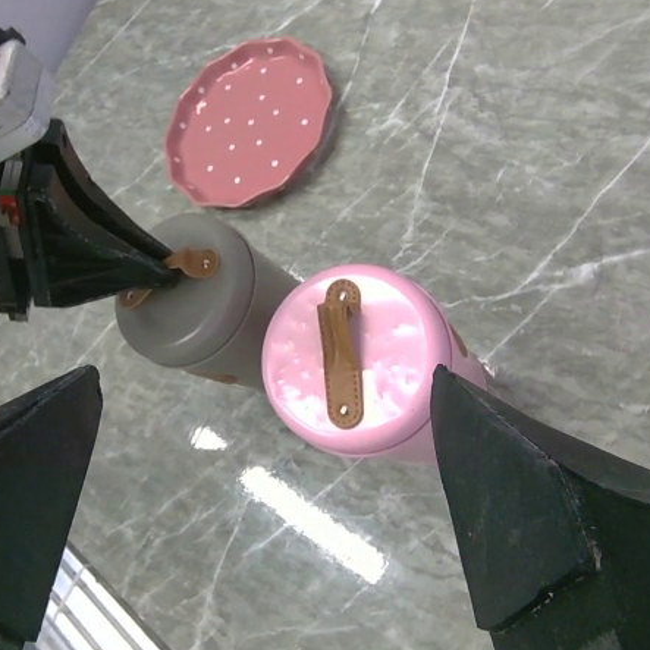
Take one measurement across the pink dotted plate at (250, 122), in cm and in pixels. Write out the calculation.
Physical span ≈ 19.3 cm
Opposite edges: (187, 195), (312, 50)
Span in pixels = sqrt((312 - 187)^2 + (195 - 50)^2) = 191 px
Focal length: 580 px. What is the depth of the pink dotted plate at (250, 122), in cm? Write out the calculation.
Depth = focal length * physical span / span in pixels = 580 * 19.3 / 191 = 58.6 cm
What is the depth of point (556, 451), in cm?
9.0
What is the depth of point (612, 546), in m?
0.07
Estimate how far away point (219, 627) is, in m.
0.48
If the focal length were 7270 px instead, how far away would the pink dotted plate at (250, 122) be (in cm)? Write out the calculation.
Depth = focal length * physical span / span in pixels = 7270 * 19.3 / 191 = 734.6 cm
